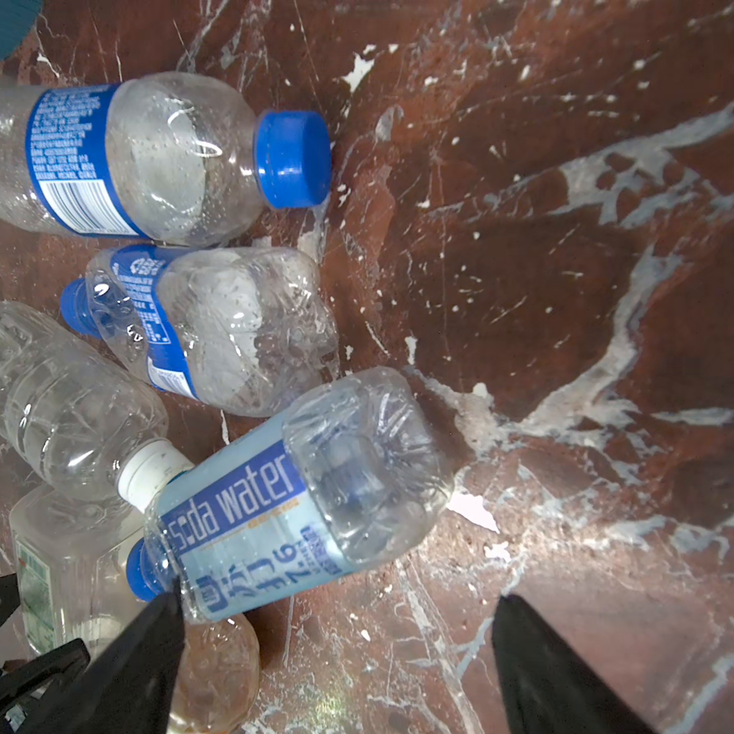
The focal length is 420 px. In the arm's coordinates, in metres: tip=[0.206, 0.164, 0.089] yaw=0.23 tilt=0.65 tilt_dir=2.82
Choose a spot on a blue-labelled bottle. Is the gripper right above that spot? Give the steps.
Blue-labelled bottle: pixel (325, 491)
Where the gripper would land: (380, 555)
Error right in the image ≈ -0.015 m
Error up in the image ≈ 0.016 m
Image right, in the arm's axes = (cos(yaw), sin(yaw)) = (cos(0.23), sin(0.23)) = (0.974, 0.228)
Image up, in the arm's axes = (-sin(yaw), cos(yaw)) = (-0.228, 0.974)
Move = error right × image right + error up × image up = -0.015 × (0.974, 0.228) + 0.016 × (-0.228, 0.974) = (-0.018, 0.012) m
Goal = tip + move = (0.206, 0.164) + (-0.018, 0.012) = (0.188, 0.176) m
Distance to move = √((-0.018)² + 0.012²) = 0.022 m
Lined up (within 0.02 m)? 0.022 ≥ 0.02, so no
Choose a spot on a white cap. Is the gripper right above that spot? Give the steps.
White cap: pixel (156, 462)
Where the gripper would land: (380, 555)
Error right in the image ≈ -0.122 m
Error up in the image ≈ -0.002 m
Image right, in the arm's axes = (cos(yaw), sin(yaw)) = (cos(0.23), sin(0.23)) = (0.974, 0.228)
Image up, in the arm's axes = (-sin(yaw), cos(yaw)) = (-0.228, 0.974)
Move = error right × image right + error up × image up = -0.122 × (0.974, 0.228) + (-0.002) × (-0.228, 0.974) = (-0.118, -0.030) m
Goal = tip + move = (0.206, 0.164) + (-0.118, -0.030) = (0.088, 0.134) m
Distance to move = √((-0.118)² + (-0.030)²) = 0.122 m
Lined up (within 0.02 m)? 0.122 ≥ 0.02, so no
